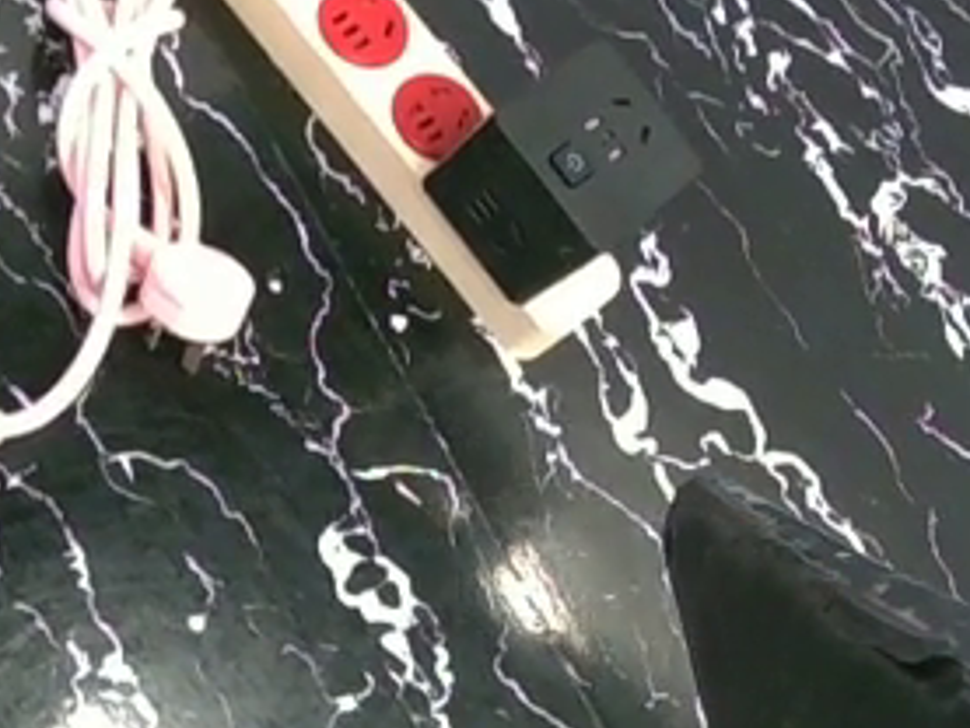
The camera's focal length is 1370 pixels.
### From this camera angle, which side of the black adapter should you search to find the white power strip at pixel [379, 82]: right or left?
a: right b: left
b

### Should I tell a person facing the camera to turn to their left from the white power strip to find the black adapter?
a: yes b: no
a

